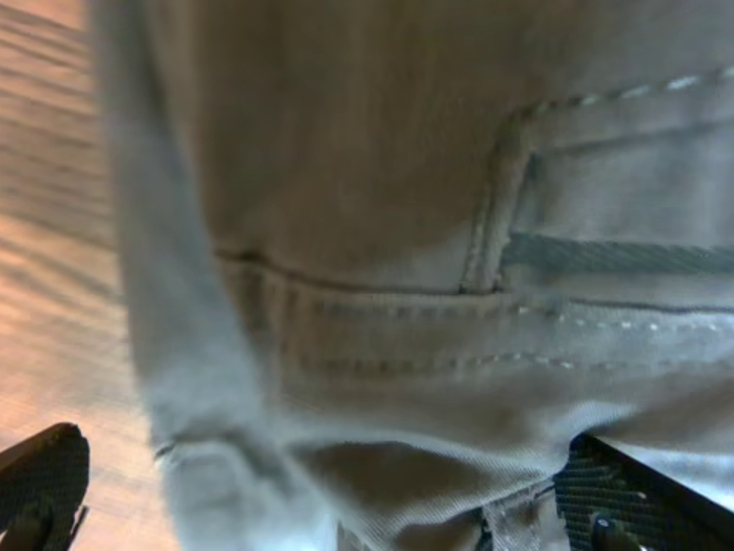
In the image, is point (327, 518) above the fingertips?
no
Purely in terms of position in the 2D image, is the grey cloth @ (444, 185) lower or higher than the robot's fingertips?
higher
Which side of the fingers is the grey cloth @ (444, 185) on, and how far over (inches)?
right by 0.9 inches
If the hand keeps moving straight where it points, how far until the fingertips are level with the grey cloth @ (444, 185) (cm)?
1.6 centimeters
